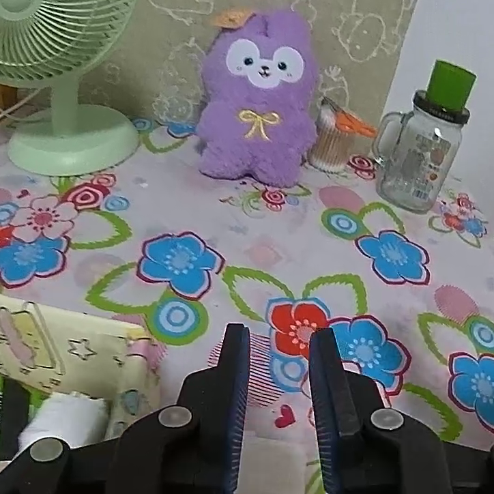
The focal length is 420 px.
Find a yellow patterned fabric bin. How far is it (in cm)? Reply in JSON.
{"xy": [44, 332], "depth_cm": 17.8}
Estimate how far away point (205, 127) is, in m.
0.47
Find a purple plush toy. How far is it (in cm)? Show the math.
Position in the image: (260, 71)
Endpoints: (207, 95), (311, 99)
Size in pixels = sqrt((311 - 207)^2 + (99 - 95)^2) = 104 px
Actual size: about 12.2 cm
Distance = focal length * actual size / size in pixels = 420 * 12.2 / 104 = 49.3 cm
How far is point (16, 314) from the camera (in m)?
0.17
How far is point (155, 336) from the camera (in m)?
0.29
